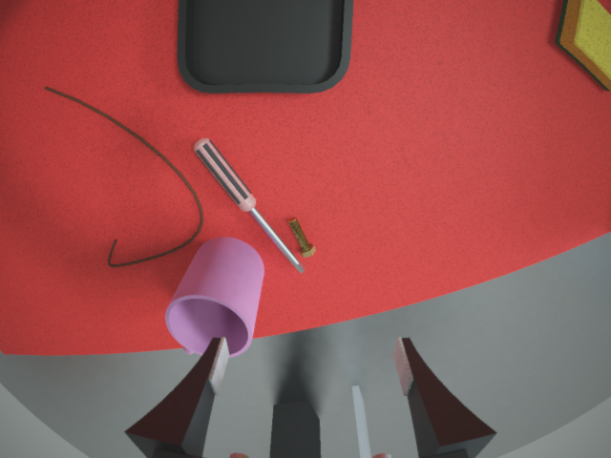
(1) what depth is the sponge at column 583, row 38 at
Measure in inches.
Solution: Looks like 6 in.
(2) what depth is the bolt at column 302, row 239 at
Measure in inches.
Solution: Looks like 10 in.
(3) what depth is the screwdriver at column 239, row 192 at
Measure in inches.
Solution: Looks like 9 in.
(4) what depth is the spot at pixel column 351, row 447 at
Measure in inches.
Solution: Looks like 82 in.
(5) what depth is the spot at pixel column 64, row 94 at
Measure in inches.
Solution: Looks like 8 in.
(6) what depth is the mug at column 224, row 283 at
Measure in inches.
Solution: Looks like 8 in.
